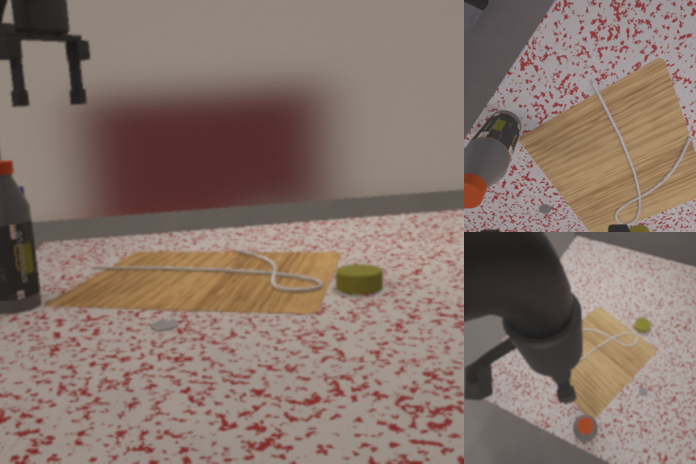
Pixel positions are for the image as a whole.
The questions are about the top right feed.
1. Is the distance from the camera to the point at (511,13) greater than the distance to the bottle located at (485,159)? Format: JSON
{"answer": true}
2. Camera distance of the coin located at (544,208) (mm)? Format: JSON
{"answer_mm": 368}
3. What's the range from the camera to the point at (687,100) (mm)? Format: JSON
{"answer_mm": 327}
4. The bottle located at (485,159) to the coin located at (544,208), how far (mm)? Format: JSON
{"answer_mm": 241}
5. I want to know how far the point at (686,139) is from the camera. [mm] Format: JSON
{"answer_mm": 353}
6. From where this photo was taken, how far away is the point at (464,171) (mm)? Format: JSON
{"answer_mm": 164}
7. Could you estimate how far the point at (642,66) is from the camera (mm)? Format: JSON
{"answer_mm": 298}
8. I want the depth gap: how far behind the point at (528,106) is the point at (480,47) (mm)? Format: JSON
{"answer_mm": 514}
